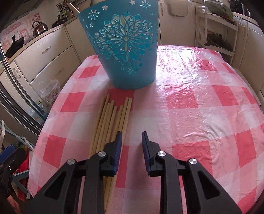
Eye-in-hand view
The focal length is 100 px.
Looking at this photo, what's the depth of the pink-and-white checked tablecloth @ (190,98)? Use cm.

15.6 cm

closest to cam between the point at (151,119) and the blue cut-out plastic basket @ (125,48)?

the blue cut-out plastic basket @ (125,48)

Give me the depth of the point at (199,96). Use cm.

15.5 cm

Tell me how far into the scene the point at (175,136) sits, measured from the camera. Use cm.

12.4 cm

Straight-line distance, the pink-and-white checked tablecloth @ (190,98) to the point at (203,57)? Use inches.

7.9 in

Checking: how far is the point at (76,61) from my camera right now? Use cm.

119.3 cm

